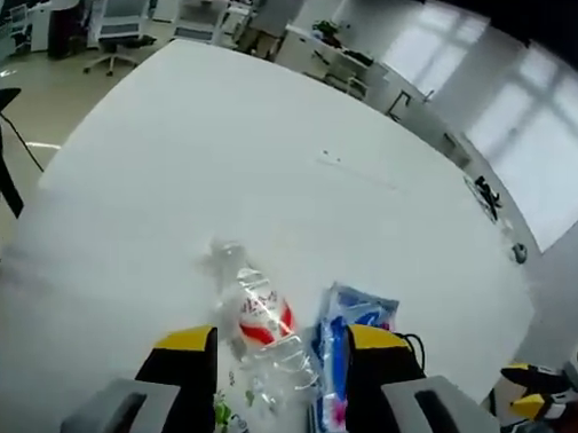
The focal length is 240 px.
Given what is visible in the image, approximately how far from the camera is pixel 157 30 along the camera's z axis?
8.998ft

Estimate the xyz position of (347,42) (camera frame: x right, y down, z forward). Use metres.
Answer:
(1.428, -4.135, 4.584)

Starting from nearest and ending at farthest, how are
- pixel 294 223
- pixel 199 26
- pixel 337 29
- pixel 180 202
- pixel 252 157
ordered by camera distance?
pixel 180 202 → pixel 294 223 → pixel 252 157 → pixel 199 26 → pixel 337 29

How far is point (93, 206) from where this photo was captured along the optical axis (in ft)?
0.705

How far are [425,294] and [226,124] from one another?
48.5 cm

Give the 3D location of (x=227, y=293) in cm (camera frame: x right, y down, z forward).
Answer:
(-6.3, 7.9, 23.3)

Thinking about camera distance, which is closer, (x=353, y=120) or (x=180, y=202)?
(x=180, y=202)

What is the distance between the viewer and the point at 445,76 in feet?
8.198

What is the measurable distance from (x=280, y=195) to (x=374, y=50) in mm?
5072

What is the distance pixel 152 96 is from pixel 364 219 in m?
0.474

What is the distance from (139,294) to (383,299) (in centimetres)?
28.3

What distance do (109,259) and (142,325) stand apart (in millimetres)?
78

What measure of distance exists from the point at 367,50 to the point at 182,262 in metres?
5.397

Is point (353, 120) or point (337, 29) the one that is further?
point (337, 29)

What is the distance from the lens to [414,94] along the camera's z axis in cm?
299.5

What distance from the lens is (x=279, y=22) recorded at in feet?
6.479

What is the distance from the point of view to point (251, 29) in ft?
6.914

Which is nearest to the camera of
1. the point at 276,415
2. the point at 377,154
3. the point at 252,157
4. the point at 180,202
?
the point at 276,415

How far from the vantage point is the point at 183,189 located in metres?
0.291

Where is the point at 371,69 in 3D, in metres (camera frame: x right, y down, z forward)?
(1.171, -2.063, 2.811)

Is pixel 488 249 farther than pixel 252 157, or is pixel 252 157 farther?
pixel 488 249

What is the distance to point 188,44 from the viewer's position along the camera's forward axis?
0.646 m

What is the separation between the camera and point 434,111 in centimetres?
268.8
